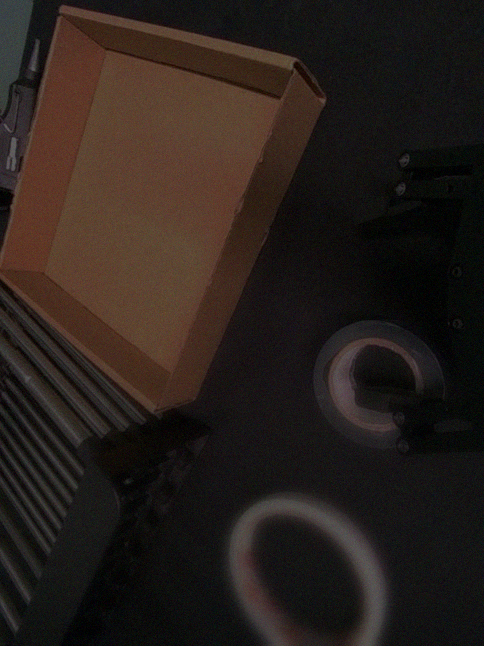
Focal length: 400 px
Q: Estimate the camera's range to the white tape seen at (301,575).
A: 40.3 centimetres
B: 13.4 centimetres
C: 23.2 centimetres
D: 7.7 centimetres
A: C: 23.2 centimetres
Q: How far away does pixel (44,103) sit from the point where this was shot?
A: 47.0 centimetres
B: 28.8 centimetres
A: B: 28.8 centimetres
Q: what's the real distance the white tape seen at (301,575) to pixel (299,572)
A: 0.2 centimetres
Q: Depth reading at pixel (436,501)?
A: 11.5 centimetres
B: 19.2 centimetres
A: B: 19.2 centimetres
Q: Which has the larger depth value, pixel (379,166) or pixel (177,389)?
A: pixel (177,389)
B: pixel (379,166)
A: A: pixel (177,389)
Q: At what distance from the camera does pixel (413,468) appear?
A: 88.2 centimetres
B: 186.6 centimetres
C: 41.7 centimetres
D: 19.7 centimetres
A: D: 19.7 centimetres
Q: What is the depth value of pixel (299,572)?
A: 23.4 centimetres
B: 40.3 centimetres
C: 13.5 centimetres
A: A: 23.4 centimetres
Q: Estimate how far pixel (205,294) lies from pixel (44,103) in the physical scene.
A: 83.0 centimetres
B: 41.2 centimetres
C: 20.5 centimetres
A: C: 20.5 centimetres
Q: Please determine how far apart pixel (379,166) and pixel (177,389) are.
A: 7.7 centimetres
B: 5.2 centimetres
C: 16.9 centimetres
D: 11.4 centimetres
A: C: 16.9 centimetres
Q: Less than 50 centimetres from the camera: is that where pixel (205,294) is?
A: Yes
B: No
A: A: Yes
